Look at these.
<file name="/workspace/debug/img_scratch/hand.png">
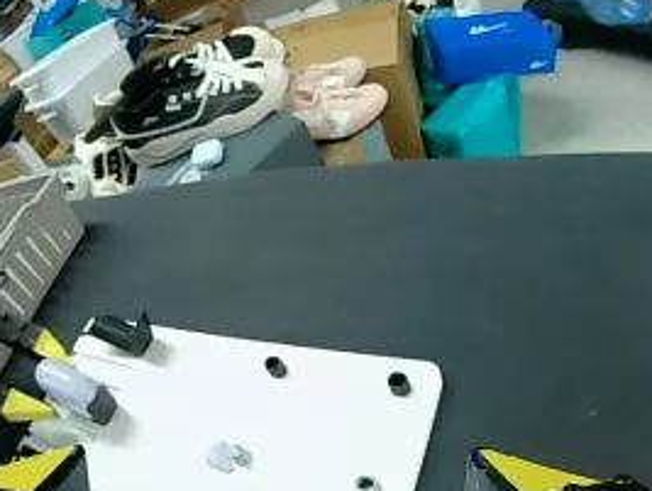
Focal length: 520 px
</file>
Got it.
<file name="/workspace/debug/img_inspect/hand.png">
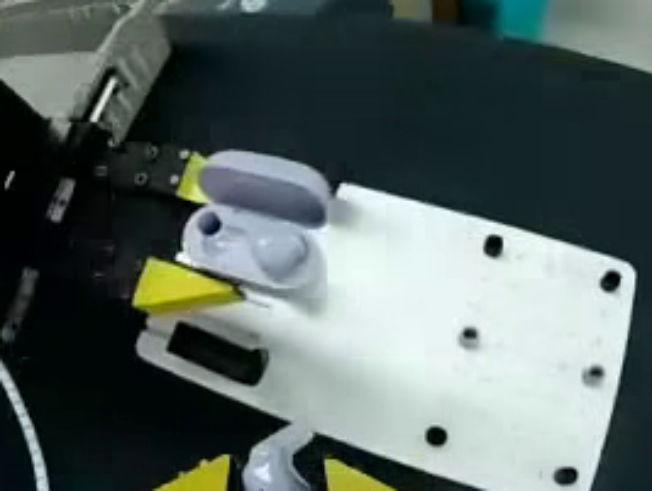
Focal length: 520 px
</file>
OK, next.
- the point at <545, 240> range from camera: 0.311m
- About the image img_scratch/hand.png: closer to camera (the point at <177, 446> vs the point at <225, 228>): the point at <177, 446>
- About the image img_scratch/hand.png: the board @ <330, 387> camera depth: 0.297m
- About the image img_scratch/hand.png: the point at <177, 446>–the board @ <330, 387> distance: 0.106m
